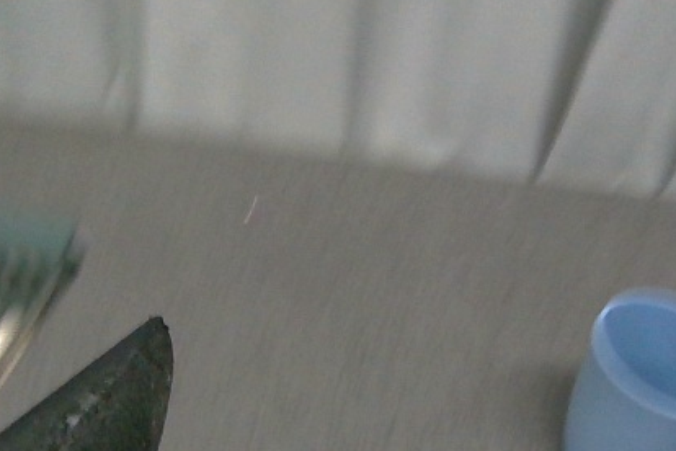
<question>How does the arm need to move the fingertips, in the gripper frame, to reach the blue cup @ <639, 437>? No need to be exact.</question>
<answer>right: 13 cm, down: 21 cm and forward: 16 cm</answer>
